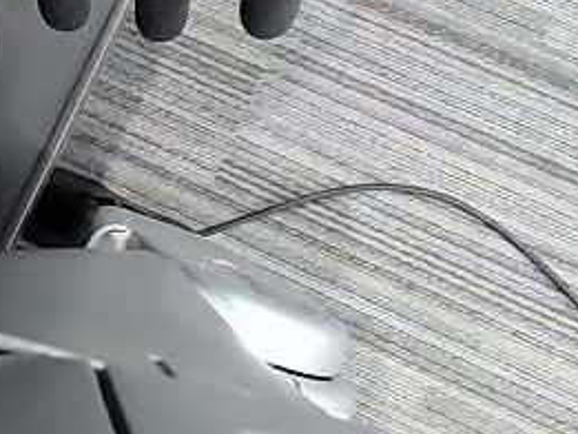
Prompt: Relative to the camera, is the point at [235, 417] nearer than the point at [519, 293]? Write 1 for yes and 0 for no.
Response: 1

Prompt: Along the viewing direction, how far away is the point at [284, 47]? Say it as you would aloud.
Response: fifty-eight centimetres

Prompt: depth of the point at [539, 105]
Say it as you would aloud.
Response: sixty-two centimetres

Prompt: How far is it from the point at [510, 262] over to the point at [539, 105]? Say it as you would aloud.
Response: thirteen centimetres

Prompt: camera to the point at [69, 178] distance pls
Say it as you would aloud.
Response: fifty-four centimetres

Prompt: Camera distance of the point at [492, 156]? Say it as you would aloud.
Response: sixty-one centimetres

Prompt: Range to the point at [510, 262]? Say it as you would aloud.
Response: sixty-one centimetres

